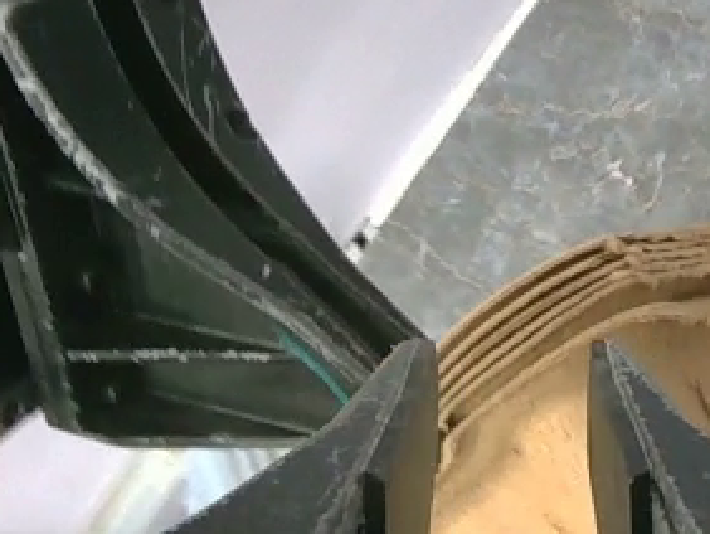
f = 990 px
estimated depth of the spot at (691, 190):
43 centimeters
distance from camera to the spot at (1, 288):
23 centimeters
the spot at (436, 522) distance to camera:
23 centimeters
measured depth of the spot at (331, 525):
8 centimeters
d_depth(the spot at (628, 1), the spot at (26, 49)):
30 centimeters
range to the spot at (210, 285):
22 centimeters
real distance the spot at (1, 288) to the spot at (26, 49):
6 centimeters
